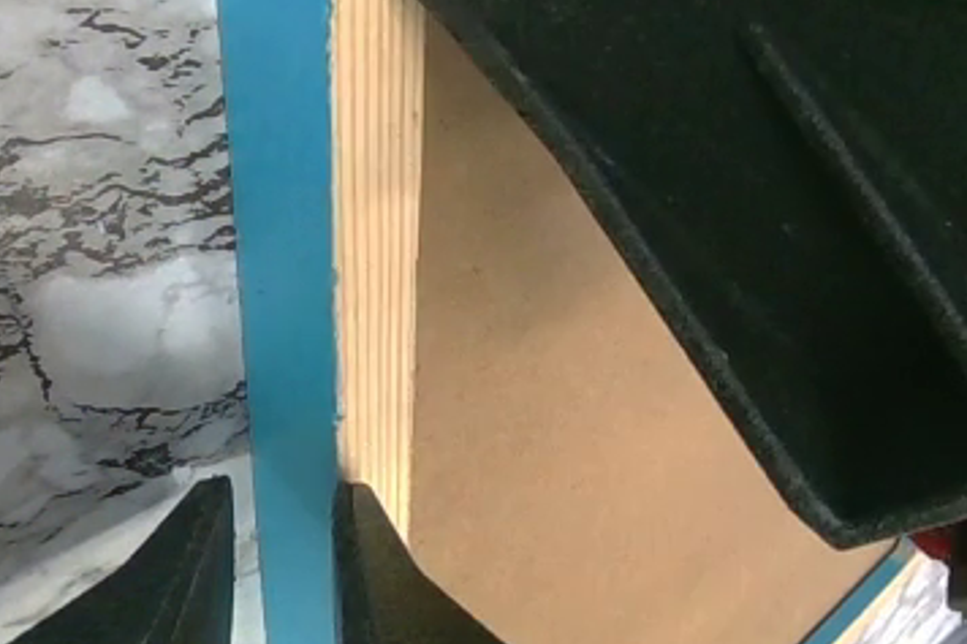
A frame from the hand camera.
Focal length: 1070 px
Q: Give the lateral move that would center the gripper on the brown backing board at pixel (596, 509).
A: Right by 0.065 metres.
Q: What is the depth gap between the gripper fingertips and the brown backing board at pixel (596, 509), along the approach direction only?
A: About 0.044 metres.
